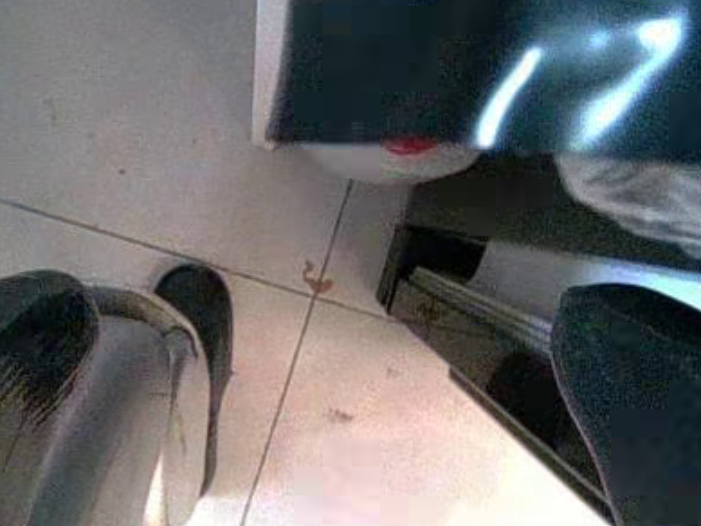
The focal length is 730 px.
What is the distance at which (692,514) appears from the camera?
79mm

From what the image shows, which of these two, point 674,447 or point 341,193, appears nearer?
point 674,447

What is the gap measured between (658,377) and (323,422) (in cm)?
57.1

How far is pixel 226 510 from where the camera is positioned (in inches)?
24.97

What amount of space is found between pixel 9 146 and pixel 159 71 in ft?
0.464

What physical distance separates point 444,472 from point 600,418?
1.926 ft

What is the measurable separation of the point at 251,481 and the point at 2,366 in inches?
23.45

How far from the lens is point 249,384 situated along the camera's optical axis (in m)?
0.631

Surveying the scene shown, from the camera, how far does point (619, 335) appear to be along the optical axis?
3.65 inches

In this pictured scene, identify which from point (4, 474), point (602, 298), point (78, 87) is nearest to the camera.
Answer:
point (4, 474)

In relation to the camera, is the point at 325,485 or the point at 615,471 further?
the point at 325,485

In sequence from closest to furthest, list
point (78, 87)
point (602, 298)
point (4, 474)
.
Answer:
point (4, 474) < point (602, 298) < point (78, 87)

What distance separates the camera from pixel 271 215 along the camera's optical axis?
2.027ft

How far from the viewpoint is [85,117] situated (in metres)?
0.583

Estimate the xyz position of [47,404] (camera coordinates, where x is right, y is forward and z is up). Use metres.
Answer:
(-0.037, 0.087, -0.018)

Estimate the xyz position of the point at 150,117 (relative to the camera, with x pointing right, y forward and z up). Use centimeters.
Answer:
(-16.8, 59.1, 12.2)

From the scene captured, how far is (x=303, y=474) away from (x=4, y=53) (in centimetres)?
43.9

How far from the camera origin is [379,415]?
0.645 m

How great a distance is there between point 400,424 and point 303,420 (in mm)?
85

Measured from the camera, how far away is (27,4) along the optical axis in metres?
0.564

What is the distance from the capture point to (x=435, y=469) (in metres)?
0.658

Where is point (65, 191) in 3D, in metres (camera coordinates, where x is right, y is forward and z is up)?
(-0.240, 0.589, 0.060)

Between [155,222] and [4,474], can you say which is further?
[155,222]
